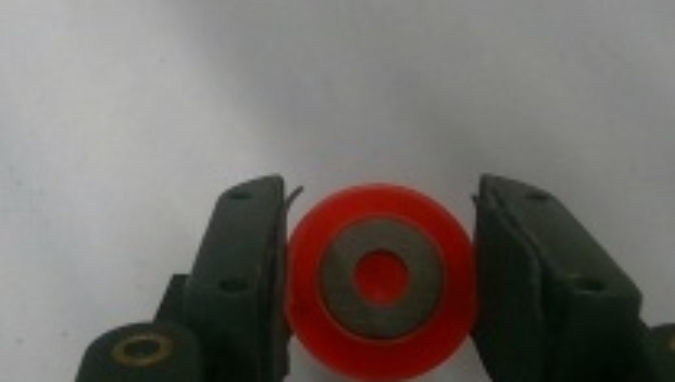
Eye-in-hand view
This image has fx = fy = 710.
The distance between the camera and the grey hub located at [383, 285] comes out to 8.7 cm.
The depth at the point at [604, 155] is 13.9 cm.
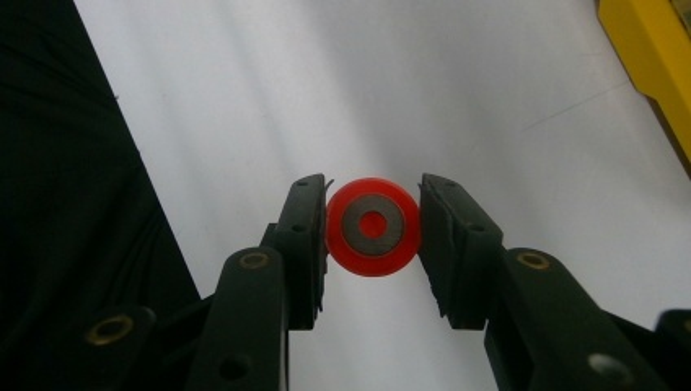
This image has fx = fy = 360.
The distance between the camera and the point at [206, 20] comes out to 21.4 cm.
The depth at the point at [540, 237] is 20.0 cm.
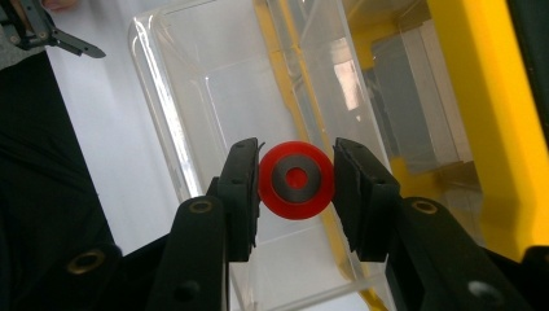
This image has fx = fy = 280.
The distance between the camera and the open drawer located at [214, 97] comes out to 38.5 cm.
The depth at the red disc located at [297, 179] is 8.7 cm.
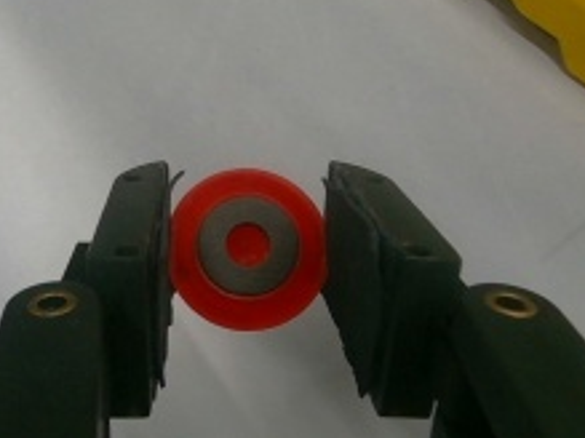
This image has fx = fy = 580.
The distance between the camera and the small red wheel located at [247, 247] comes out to 8.8 cm.
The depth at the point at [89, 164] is 16.7 cm.
